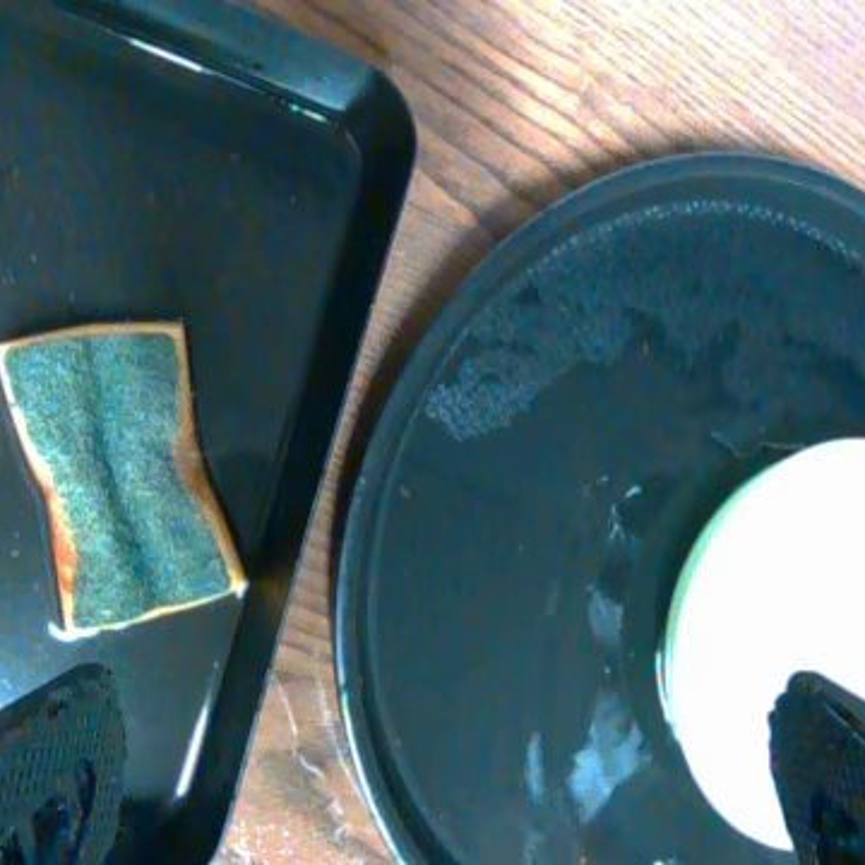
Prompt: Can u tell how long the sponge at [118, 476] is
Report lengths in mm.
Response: Looks like 94 millimetres.

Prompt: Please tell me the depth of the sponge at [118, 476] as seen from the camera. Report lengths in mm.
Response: Around 241 millimetres.

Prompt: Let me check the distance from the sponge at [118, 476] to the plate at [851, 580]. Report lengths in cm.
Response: It's about 32 centimetres.

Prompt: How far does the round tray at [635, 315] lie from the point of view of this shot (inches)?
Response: About 13 inches from the camera.

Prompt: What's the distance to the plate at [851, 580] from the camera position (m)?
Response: The plate at [851, 580] sits about 0.37 metres away.

